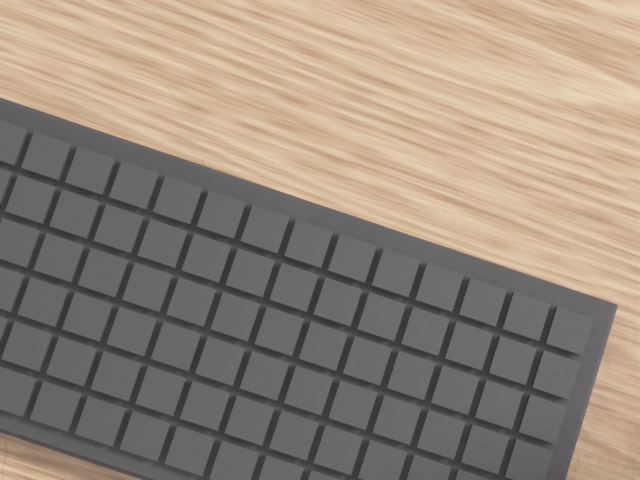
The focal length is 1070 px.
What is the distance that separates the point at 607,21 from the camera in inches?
18.71

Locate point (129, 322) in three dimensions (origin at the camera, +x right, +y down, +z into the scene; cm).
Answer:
(-7.8, 3.4, 43.7)

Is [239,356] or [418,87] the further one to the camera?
[418,87]

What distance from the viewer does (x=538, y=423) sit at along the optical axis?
1.446 feet

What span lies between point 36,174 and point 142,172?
44 mm

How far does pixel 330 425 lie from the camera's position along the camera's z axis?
1.443 ft

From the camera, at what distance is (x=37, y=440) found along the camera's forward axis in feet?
1.43

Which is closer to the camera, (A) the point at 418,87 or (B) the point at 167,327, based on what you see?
(B) the point at 167,327

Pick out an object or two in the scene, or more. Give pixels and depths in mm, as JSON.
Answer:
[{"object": "keyboard", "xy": [266, 328], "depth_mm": 439}]

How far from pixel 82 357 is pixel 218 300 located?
5.9cm

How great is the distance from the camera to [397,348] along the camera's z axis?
44.4 centimetres

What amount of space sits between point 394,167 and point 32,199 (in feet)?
0.50

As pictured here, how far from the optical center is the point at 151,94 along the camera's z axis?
464 millimetres

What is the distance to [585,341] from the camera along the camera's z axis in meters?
0.45

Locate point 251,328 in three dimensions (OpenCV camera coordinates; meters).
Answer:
(-0.028, 0.036, 0.439)

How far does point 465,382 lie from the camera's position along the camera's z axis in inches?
17.36

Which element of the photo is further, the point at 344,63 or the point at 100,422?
the point at 344,63

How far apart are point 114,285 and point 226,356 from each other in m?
0.05
